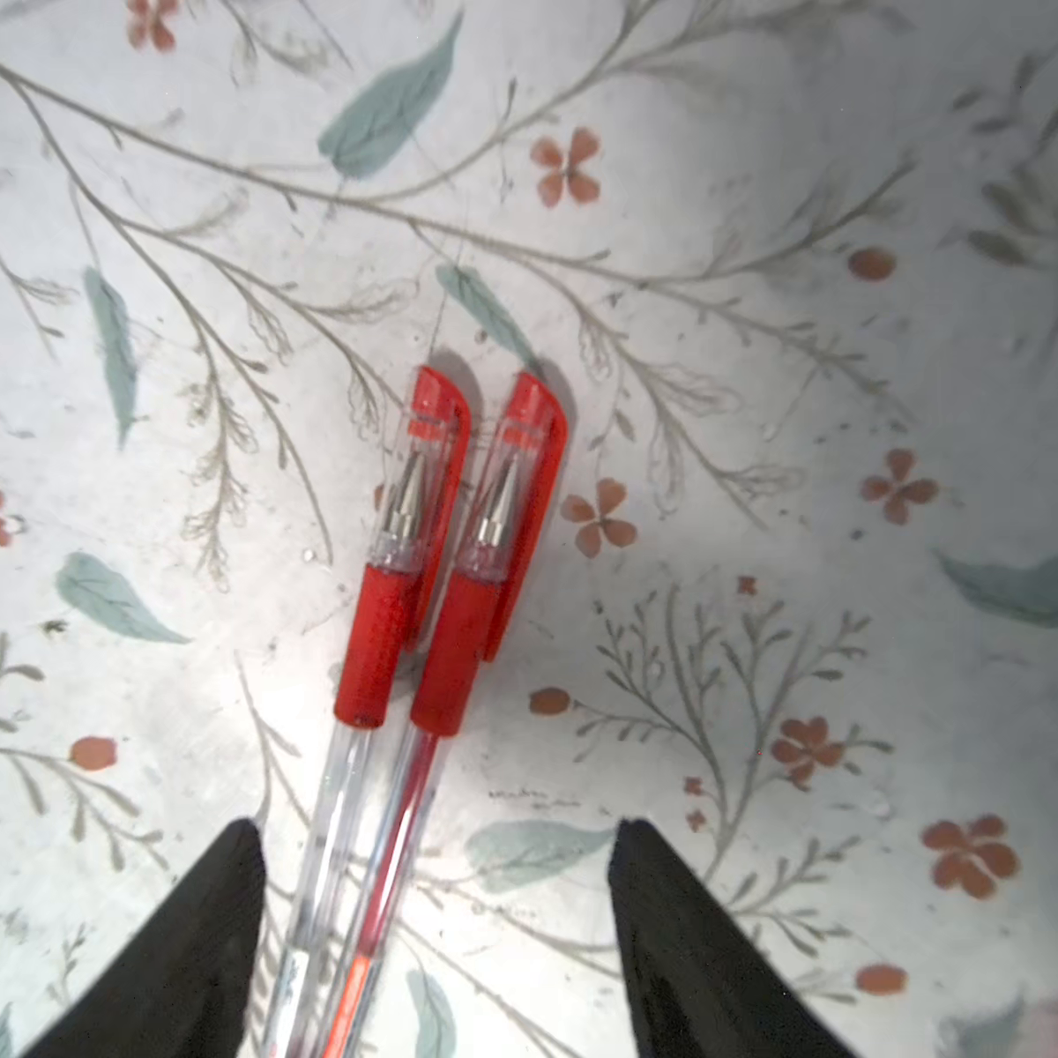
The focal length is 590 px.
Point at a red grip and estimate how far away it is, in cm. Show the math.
Location: (388, 589)
Opposite edges: (358, 727), (393, 572)
Size in pixels = sqrt((393 - 358)^2 + (727 - 572)^2) = 159 px
Actual size: about 3.0 cm
Distance = focal length * actual size / size in pixels = 590 * 3.0 / 159 = 11.1 cm
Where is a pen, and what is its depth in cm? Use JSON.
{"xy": [417, 504], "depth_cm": 11.3}
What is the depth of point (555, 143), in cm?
11.1
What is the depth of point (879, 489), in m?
0.110
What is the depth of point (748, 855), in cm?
11.8
